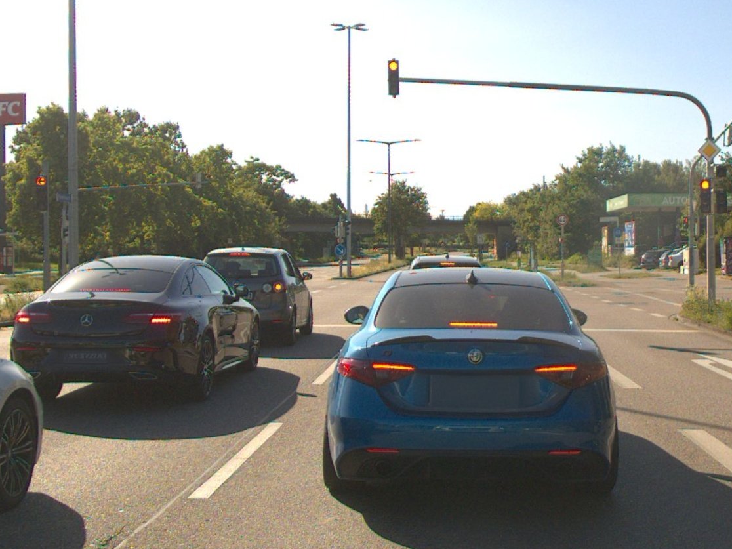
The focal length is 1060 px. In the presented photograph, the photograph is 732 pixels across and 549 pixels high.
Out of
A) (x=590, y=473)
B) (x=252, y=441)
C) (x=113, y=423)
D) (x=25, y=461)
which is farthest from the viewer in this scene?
(x=113, y=423)

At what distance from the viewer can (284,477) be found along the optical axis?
741 cm

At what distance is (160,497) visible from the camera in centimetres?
682

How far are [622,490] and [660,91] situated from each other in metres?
20.5

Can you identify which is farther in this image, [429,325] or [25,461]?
[25,461]

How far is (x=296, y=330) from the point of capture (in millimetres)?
17911

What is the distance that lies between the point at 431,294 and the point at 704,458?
9.60 ft

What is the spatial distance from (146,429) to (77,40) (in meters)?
20.6

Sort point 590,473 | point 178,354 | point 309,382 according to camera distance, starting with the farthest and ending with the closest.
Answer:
point 309,382, point 178,354, point 590,473

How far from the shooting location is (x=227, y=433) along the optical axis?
9150 mm

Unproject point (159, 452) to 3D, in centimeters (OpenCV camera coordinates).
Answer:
(-156, 129, 831)

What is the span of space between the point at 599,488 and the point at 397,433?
148 cm

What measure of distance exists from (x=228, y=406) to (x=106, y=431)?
5.54 ft

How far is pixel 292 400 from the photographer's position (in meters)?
11.2

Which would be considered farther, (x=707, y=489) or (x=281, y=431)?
(x=281, y=431)

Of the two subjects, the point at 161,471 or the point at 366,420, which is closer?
the point at 366,420

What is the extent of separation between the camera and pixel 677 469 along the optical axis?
24.5ft

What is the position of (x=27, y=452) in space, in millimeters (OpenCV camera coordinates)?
(-2050, 1035, 6719)

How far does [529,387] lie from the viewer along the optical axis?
607 cm

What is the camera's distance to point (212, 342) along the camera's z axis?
37.7ft

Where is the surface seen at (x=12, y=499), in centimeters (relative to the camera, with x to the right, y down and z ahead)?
(-204, 125, 644)

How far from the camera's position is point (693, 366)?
14863mm

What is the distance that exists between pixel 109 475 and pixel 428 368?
8.67 feet
